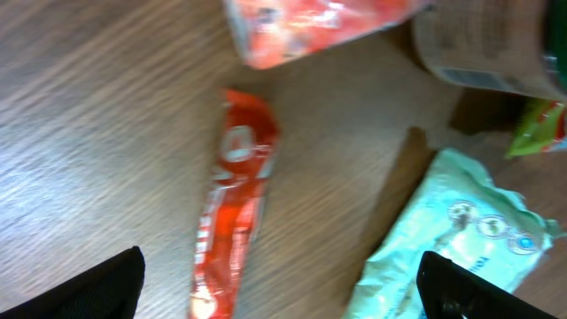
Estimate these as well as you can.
distance between the surface at (515, 208) and the surface at (288, 131) (cm) = 12.5
the surface at (118, 159) z distance from camera (cm) = 12.6
deeper object, the surface at (547, 54) vs the surface at (515, 208) = surface at (515, 208)
estimated depth of the surface at (100, 66) (cm) = 11.3
the surface at (45, 256) depth estimate (cm) = 13.5
nearer of the surface at (507, 126) and the surface at (288, 131) = surface at (288, 131)
